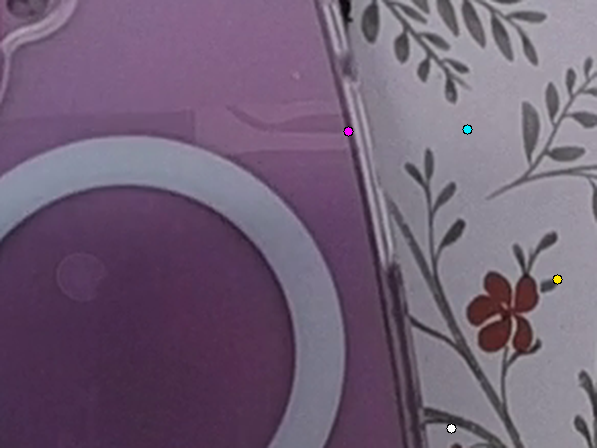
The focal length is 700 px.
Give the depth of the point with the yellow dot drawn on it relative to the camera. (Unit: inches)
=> 4.3
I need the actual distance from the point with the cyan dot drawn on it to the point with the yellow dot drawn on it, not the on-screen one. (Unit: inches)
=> 1.1
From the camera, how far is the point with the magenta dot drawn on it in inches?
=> 4.1
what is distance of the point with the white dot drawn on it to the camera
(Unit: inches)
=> 4.0
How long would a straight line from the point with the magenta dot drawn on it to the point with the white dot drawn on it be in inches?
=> 1.8
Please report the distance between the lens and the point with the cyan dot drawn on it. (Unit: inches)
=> 4.3
